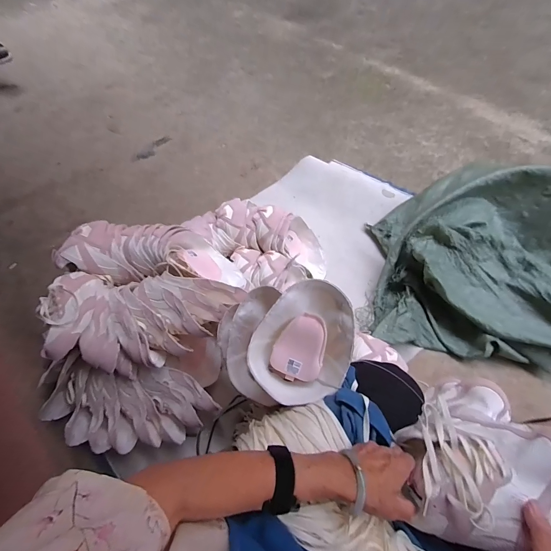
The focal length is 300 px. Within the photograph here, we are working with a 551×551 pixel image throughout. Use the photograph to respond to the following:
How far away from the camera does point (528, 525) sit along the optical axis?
31.5cm

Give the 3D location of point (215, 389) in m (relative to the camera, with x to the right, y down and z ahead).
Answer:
(-0.167, 0.319, 0.825)

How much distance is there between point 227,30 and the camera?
1.954 metres

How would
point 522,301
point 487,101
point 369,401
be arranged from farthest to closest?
1. point 487,101
2. point 522,301
3. point 369,401

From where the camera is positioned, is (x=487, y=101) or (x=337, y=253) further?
(x=487, y=101)

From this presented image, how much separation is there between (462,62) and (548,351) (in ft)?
5.971

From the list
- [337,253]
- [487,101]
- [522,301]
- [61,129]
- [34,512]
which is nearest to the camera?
[34,512]

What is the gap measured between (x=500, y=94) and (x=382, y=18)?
0.961 m

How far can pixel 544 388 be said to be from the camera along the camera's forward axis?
2.834 ft

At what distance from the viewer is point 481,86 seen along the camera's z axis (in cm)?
169.3

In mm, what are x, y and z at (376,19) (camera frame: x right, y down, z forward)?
(647, -1648, 2051)

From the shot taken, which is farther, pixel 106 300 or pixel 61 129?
pixel 61 129

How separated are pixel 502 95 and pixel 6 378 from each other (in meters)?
2.596

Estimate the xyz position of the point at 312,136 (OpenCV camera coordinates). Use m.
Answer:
(0.166, -0.629, 1.412)

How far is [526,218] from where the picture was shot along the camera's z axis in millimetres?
891

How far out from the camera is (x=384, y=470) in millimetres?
352

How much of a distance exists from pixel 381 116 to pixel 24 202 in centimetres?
159.5

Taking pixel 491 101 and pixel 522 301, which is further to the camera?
pixel 491 101

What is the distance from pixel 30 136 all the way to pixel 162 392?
139.3cm

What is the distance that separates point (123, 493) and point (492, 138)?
1826 millimetres

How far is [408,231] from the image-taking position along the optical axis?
3.028 feet

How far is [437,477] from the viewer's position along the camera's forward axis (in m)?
0.368

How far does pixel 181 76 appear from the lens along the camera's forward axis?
65.98 inches
